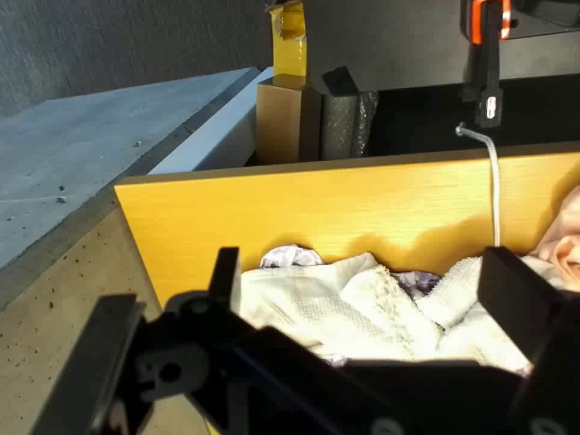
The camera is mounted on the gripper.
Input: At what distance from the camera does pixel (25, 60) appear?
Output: I'd say 158.4 cm.
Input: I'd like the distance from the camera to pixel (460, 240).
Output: It's about 51.5 cm away.
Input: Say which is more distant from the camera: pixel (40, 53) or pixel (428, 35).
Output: Probably pixel (40, 53).
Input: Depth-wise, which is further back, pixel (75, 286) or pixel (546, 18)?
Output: That would be pixel (75, 286).
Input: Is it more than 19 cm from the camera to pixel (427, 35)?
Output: Yes
